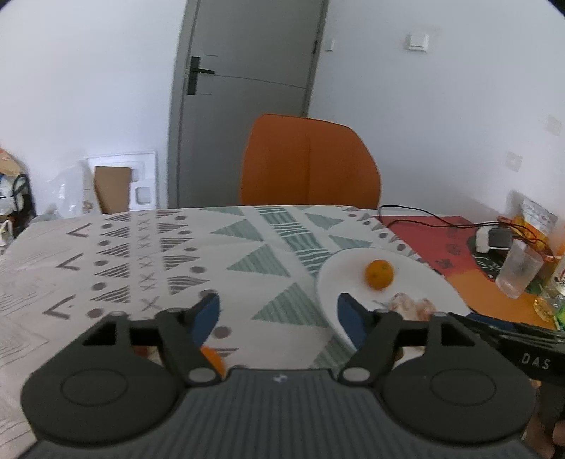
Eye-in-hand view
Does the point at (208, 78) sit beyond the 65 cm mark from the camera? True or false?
True.
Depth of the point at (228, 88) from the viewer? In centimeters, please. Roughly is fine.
135 cm.
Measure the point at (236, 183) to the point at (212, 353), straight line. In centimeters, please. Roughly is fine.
158 cm.
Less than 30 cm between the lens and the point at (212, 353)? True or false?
True.
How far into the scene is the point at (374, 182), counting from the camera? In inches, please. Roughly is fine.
31 in.
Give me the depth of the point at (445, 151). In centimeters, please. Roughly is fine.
78 cm.
